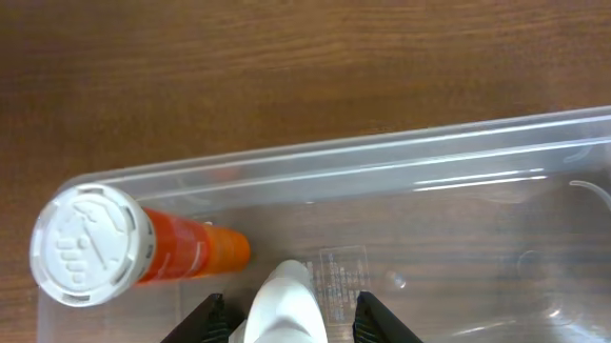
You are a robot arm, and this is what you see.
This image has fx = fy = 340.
1. Not the pixel distance, the real one: how far is the orange tube at 200,250 from the white cap at 93,242? Roughly is fine.
5 cm
2. How much is the width of the white cap at 93,242? Roughly is fine.
3 cm
3. Which is nearer in depth, the orange tube or the white cap at 93,242?
The white cap
